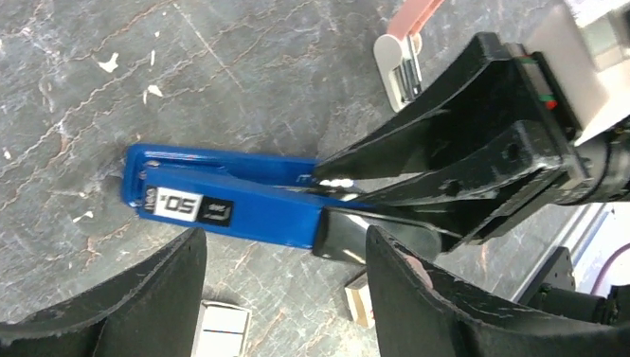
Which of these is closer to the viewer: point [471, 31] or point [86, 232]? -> It looks like point [86, 232] is nearer.
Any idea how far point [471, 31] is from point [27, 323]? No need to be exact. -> Close to 0.44m.
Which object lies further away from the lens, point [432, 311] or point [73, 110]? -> Point [73, 110] is the farther one.
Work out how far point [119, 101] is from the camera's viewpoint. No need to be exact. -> Roughly 0.20m from the viewpoint.
